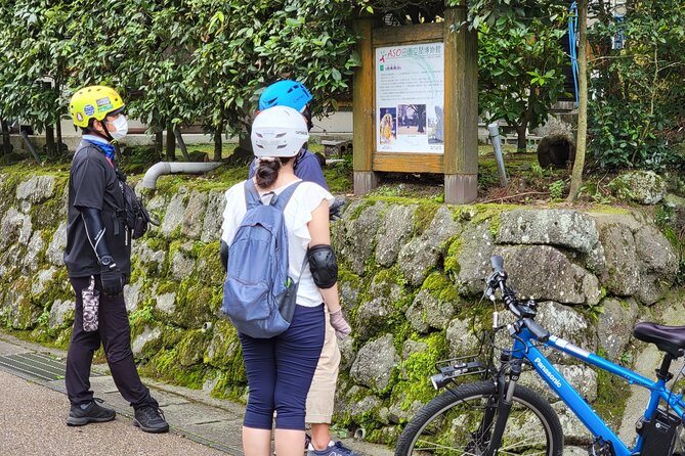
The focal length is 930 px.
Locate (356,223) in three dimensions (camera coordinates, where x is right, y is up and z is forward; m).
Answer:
(0.10, 0.03, 6.41)

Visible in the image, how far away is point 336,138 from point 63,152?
3.40 meters

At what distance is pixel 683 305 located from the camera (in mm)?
6008

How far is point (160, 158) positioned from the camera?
976cm

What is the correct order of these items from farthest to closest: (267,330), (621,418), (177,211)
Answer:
(177,211), (621,418), (267,330)

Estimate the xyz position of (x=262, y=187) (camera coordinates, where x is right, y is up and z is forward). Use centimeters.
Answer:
(-37, 19, 428)

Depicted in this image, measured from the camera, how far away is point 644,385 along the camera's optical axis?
4234mm

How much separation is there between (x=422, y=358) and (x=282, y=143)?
1.98 metres

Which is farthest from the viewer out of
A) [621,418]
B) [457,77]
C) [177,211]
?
[177,211]

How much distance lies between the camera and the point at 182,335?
742 cm

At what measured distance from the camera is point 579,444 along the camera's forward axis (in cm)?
511

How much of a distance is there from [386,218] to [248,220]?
87.9 inches

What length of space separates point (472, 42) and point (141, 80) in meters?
3.72

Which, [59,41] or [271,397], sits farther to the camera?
[59,41]

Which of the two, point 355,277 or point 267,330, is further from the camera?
point 355,277

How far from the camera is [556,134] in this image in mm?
7043

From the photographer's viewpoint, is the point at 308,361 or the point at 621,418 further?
the point at 621,418

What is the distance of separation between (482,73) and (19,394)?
4.17 meters

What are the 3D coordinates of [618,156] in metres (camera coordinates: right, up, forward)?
(1.90, 0.49, 6.36)

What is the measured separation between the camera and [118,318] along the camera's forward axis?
19.5 feet

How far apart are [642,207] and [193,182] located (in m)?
3.97

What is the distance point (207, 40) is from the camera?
8039 mm

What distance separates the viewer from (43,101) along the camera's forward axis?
9.98 metres
